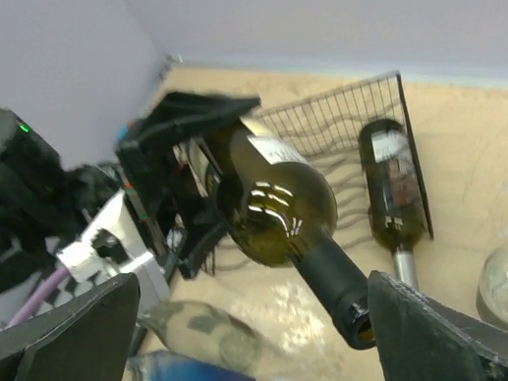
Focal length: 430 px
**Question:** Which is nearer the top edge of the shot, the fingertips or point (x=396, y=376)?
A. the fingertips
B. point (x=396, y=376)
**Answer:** A

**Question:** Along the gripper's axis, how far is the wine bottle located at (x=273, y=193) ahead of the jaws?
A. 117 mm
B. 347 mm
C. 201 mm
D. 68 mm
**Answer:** A

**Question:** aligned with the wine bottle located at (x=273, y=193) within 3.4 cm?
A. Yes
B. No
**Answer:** B

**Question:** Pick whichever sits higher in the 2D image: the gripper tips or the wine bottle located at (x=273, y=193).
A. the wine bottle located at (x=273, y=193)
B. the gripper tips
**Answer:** A

